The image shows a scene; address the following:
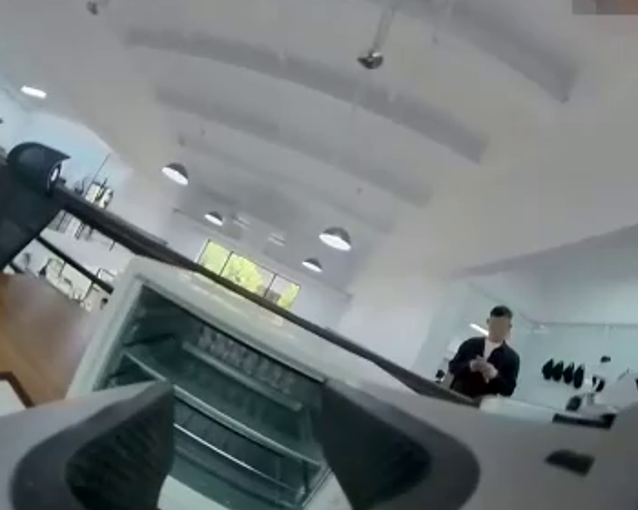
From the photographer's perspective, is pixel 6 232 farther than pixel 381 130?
No

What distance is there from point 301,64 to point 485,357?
3615 millimetres

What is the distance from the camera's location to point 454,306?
3658mm

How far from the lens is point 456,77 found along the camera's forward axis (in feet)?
8.076

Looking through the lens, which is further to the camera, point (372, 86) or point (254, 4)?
point (372, 86)

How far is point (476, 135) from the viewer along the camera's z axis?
310.0 cm

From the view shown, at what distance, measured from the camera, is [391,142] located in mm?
3831

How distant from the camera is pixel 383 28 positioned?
221.2 cm

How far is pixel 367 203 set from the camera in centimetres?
558.0

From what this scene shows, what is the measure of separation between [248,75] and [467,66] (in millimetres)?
2823

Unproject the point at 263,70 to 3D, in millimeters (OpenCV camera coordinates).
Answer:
(-655, -2575, 3317)

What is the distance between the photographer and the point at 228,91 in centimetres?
389.9

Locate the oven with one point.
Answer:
(208, 399)

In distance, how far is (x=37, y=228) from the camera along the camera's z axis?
567 millimetres

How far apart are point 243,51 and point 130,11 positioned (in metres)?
1.851

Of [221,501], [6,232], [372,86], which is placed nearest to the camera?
[221,501]

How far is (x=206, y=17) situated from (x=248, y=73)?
995mm

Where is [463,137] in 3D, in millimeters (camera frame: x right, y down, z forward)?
(1840, -1409, 3216)
